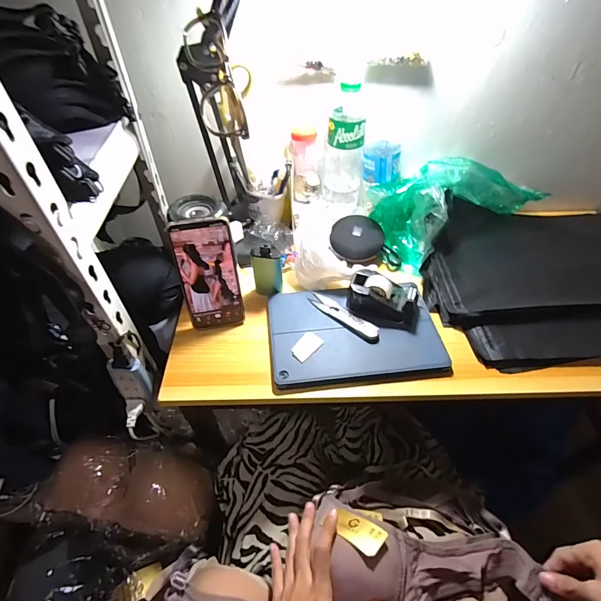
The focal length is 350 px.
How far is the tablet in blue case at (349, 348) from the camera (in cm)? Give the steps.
Opposite edges: (269, 347), (437, 331)
Actual size across the view ≈ 24.8 cm
Size in the image = √((437 − 269)² + (347 − 331)²) = 169 px
Depth = focal length × actual size ÷ size in the image = 350 × 24.8 ÷ 169 = 51.4 cm
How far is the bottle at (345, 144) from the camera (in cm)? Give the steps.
Opposite edges: (352, 82), (338, 204)
Actual size across the view ≈ 20.1 cm
Size in the image = √((352 − 338)² + (204 − 82)²) = 123 px
Depth = focal length × actual size ÷ size in the image = 350 × 20.1 ÷ 123 = 57.2 cm
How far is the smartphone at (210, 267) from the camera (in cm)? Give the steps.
Opposite edges: (197, 221), (215, 327)
Actual size across the view ≈ 14.8 cm
Size in the image = √((215 − 197)² + (327 − 221)²) = 108 px
Depth = focal length × actual size ÷ size in the image = 350 × 14.8 ÷ 108 = 48.0 cm
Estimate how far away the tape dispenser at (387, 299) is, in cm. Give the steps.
Opposite edges: (349, 289), (418, 311)
Actual size across the view ≈ 10.6 cm
Size in the image = √((418 − 349)² + (311 − 289)²) = 72 px
Depth = focal length × actual size ÷ size in the image = 350 × 10.6 ÷ 72 = 51.5 cm
